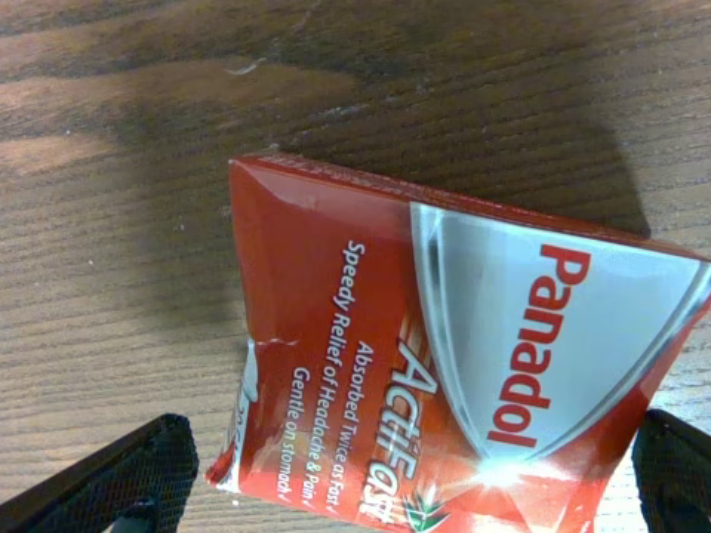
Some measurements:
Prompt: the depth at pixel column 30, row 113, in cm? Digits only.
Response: 13.0

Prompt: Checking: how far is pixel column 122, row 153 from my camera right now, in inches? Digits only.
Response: 5.0

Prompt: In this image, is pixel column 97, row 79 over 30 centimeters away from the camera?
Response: Nope

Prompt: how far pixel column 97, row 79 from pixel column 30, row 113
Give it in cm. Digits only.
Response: 2.1

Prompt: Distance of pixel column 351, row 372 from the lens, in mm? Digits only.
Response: 90

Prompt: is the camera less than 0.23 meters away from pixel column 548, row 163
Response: Yep

